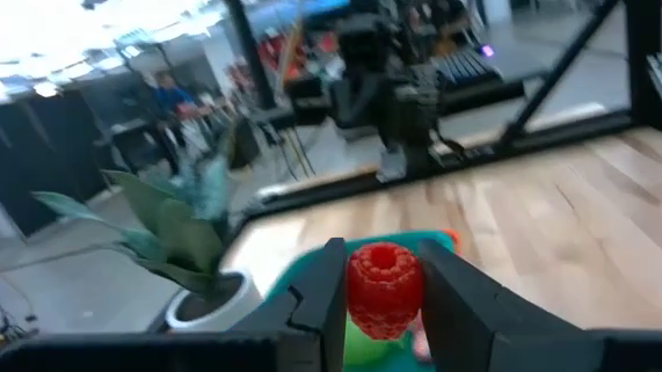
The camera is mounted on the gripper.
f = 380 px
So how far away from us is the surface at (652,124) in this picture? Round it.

Its depth is about 59 cm.

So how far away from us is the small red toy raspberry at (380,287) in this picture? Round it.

Its depth is about 9 cm.

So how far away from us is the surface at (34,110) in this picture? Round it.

Its depth is about 374 cm.

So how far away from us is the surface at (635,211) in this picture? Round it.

Its depth is about 44 cm.

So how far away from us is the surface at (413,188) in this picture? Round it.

Its depth is about 68 cm.

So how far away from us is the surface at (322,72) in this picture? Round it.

Its depth is about 43 cm.

